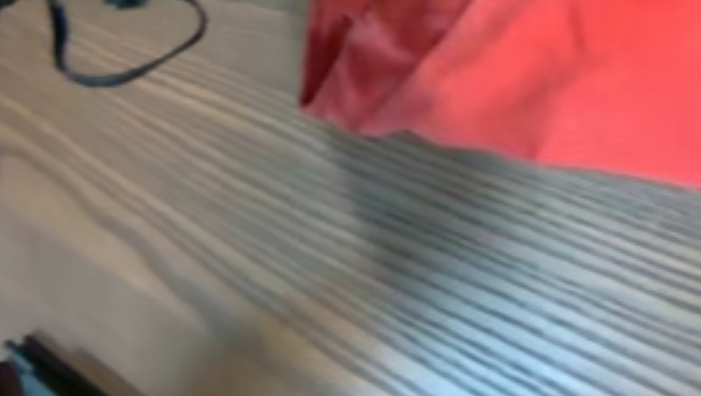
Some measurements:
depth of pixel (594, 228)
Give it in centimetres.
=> Around 31.9 centimetres.
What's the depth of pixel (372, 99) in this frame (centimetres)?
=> About 35.5 centimetres.
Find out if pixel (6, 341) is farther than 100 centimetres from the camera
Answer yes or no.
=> no
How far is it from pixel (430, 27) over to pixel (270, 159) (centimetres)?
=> Straight line: 14.0 centimetres.
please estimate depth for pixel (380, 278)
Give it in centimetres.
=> Roughly 40.2 centimetres.
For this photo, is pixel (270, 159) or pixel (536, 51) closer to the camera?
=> That would be pixel (536, 51).
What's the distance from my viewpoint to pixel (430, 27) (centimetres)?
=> Maybe 33.5 centimetres.
